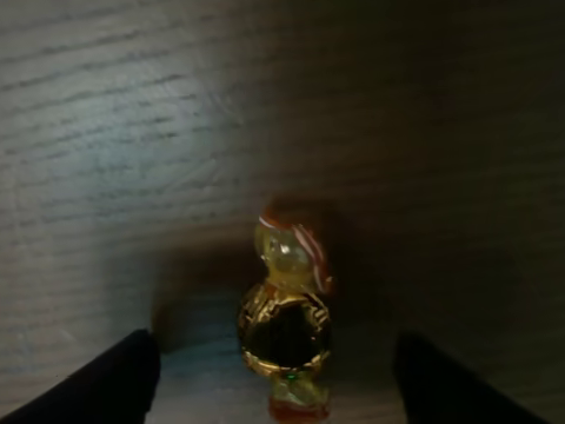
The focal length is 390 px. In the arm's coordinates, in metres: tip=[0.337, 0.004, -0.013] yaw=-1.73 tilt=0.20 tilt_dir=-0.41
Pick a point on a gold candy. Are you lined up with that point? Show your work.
Gold candy: at (284, 309)
Going straight down, the gripper lands at: (282, 334)
Offset right in the picture ≈ -0.001 m
Offset up in the picture ≈ 0.016 m
Picture right, in the arm's axes = (cos(yaw), sin(yaw)) = (cos(-1.73), sin(-1.73)) = (-0.159, -0.987)
Picture up, in the arm's axes = (-sin(yaw), cos(yaw)) = (0.987, -0.159)
Move = offset right × picture right + offset up × picture up = -0.001 × (-0.159, -0.987) + 0.016 × (0.987, -0.159) = (0.016, -0.002) m
Goal = tip + move = (0.337, 0.004) + (0.016, -0.002) = (0.353, 0.002) m
Distance to move = √(0.016² + (-0.002)²) = 0.016 m
Lined up (within 0.02 m)? 0.016 < 0.02, so yes
